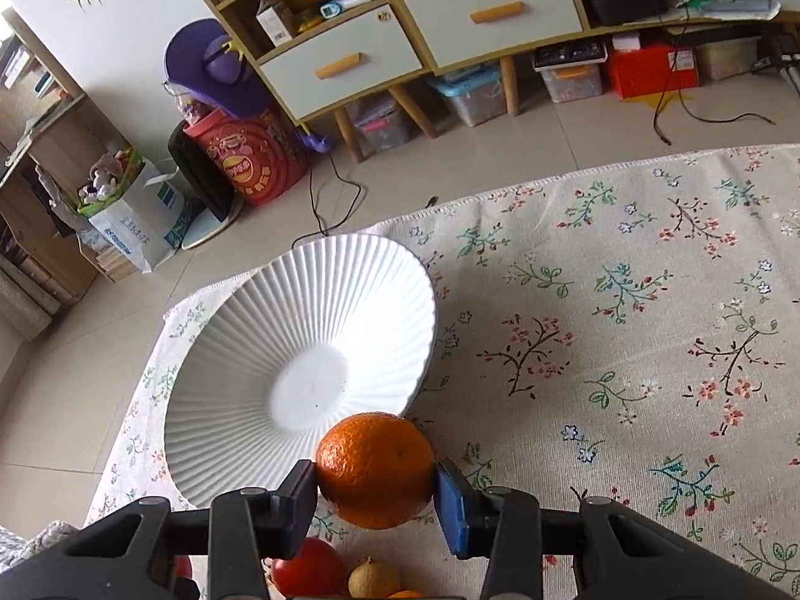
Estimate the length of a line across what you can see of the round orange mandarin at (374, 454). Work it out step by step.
Physical span ≈ 3.6 cm
Opposite edges: (374, 413), (374, 530)
Span in the image = 530 − 413 = 117 px
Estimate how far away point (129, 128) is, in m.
1.368
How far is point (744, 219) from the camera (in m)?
0.214
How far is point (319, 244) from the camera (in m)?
0.330
